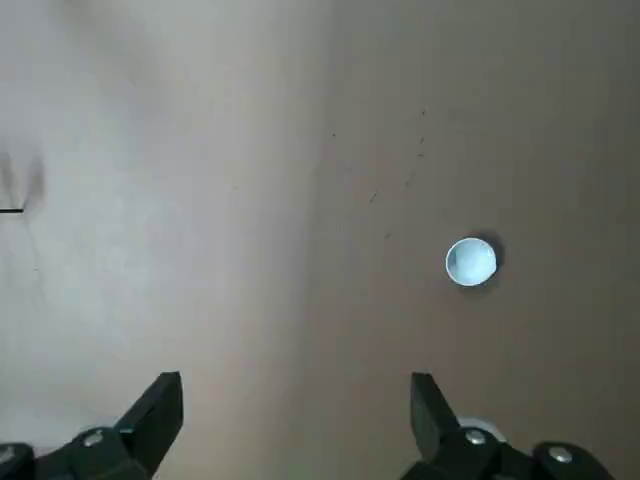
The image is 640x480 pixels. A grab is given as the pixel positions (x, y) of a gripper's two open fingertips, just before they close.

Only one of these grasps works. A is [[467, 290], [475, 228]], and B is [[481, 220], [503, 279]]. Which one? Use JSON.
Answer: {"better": "A", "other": "slips"}

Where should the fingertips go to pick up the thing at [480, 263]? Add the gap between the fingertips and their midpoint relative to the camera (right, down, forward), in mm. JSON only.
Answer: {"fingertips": [[446, 283], [488, 235]], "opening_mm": 86, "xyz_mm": [203, 25, 536]}

